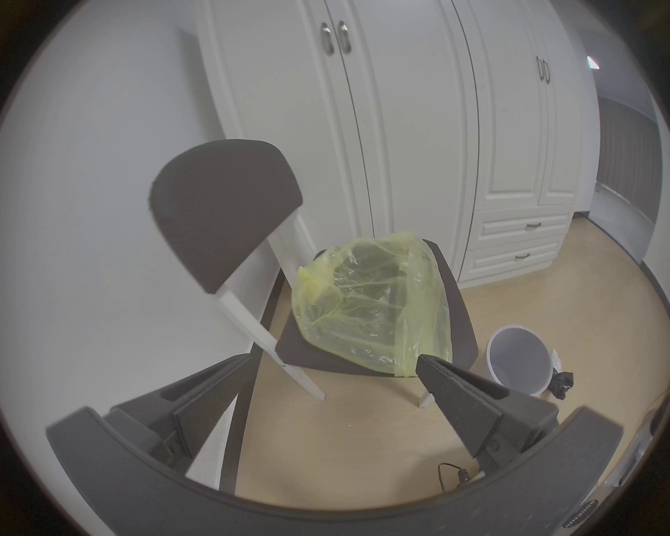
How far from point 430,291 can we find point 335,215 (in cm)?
42.6

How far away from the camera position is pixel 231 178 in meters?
0.27

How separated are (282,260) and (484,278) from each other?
100.1 cm

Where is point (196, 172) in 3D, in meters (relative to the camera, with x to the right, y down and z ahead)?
(-0.203, -0.141, 0.205)

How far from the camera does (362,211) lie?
1.955ft

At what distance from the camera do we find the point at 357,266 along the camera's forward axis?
0.44 meters

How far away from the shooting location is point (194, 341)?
0.48 m

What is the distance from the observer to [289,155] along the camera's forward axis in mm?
483

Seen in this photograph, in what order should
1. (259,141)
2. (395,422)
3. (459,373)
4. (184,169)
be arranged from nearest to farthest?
(459,373), (184,169), (259,141), (395,422)

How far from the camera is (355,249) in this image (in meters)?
0.45

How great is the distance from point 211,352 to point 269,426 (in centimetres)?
35.9

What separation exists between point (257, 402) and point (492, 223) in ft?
4.04

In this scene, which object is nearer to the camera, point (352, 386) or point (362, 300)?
point (362, 300)

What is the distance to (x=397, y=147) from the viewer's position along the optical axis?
1.515 feet

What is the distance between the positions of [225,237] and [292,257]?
18.29 inches

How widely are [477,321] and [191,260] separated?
3.262ft

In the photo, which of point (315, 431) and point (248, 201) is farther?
point (315, 431)

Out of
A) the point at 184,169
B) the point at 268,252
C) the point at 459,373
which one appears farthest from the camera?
the point at 268,252

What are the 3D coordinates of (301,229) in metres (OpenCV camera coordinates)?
(-0.103, -0.119, 0.537)

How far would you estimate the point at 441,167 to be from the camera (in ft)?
1.59

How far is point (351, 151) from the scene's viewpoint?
476 mm

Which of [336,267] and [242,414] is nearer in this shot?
[336,267]

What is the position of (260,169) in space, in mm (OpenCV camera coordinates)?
(-157, -210, 336)
